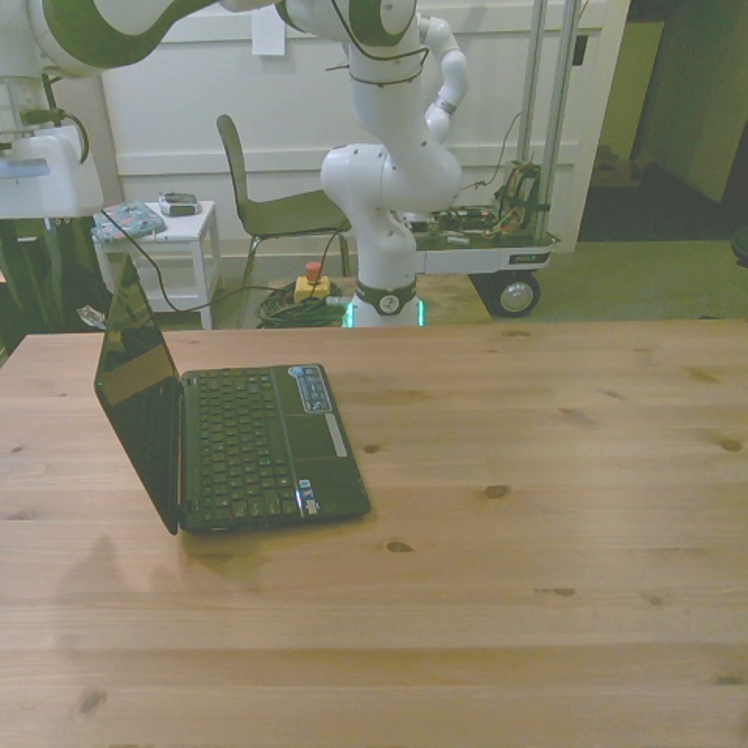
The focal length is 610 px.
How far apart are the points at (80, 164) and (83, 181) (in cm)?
1.5
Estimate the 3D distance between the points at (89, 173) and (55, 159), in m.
0.03
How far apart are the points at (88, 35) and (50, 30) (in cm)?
5.0
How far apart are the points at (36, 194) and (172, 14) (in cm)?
20.9
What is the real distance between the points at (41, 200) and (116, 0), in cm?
18.8
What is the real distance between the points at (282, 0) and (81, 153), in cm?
45.4
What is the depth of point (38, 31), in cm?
56.6
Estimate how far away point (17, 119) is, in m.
0.56
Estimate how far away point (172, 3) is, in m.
0.56
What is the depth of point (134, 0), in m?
0.52
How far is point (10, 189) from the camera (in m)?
0.60
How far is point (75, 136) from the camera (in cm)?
55.3
